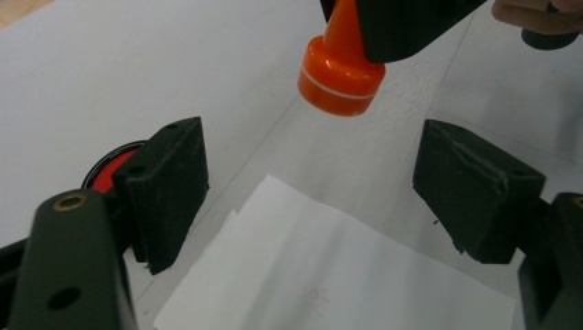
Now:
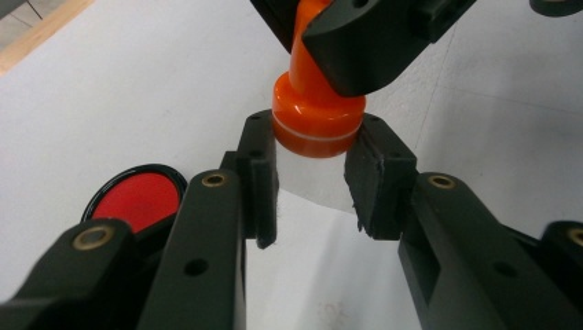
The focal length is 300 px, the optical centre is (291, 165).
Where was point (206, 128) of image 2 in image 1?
[214, 114]
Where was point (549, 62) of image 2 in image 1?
[527, 103]
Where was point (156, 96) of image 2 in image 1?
[166, 75]
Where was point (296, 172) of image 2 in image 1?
[295, 167]
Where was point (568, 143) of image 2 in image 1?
hidden
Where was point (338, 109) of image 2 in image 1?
moved
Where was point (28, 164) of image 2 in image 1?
[27, 121]
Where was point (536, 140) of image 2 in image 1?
hidden
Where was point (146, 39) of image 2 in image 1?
[160, 17]
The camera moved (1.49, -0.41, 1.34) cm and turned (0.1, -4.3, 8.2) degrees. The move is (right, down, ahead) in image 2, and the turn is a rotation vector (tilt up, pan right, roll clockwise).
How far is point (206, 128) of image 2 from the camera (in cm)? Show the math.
Same point in image 1: (214, 114)
Lens distortion: small
With the camera's turn undone = (214, 114) rotated by (-0.1, 4.3, -8.2) degrees = (231, 125)
Shift in x = 231 - 206 = 25 px
Pixels from centre = 231 - 291 = -60 px
Depth = (focal length * move right - pixels from centre * move ahead) / shift = (300 * 1.49 - (-60) * 1.34) / 25 = (447 - (-80.4)) / 25 = 527.4 / 25 = 21.1 cm
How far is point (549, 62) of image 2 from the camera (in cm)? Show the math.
Same point in image 1: (527, 103)
Lens distortion: small
With the camera's turn undone = (527, 103) rotated by (-0.1, 4.3, -8.2) degrees = (553, 63)
Shift in x = 553 - 549 = 4 px, too small to triangulate
Depth by eye ≈ 19.9 cm
